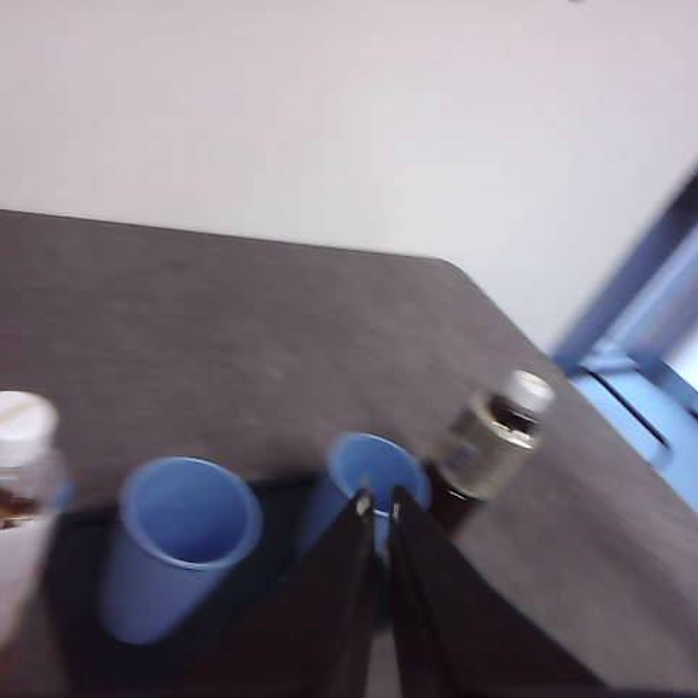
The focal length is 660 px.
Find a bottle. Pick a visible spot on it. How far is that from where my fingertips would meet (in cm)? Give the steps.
Where the fingertips would meet: pixel (387, 508), depth ~ 12.3 cm
Bottle: pixel (495, 432), depth ~ 54.5 cm
Ahead = object depth - fingertip depth = 54.5 - 12.3 = 42.2 cm
Right of the fingertips ~ 9.3 cm
Down from the fingertips ~ 3.9 cm
Straight-line distance = sqrt(ahead**2 + right**2 + down**2) = sqrt(42.2**2 + 9.3**2 + 3.9**2) = 43.4 cm
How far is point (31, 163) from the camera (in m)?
0.710
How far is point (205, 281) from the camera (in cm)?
82.2
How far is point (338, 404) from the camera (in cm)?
76.3
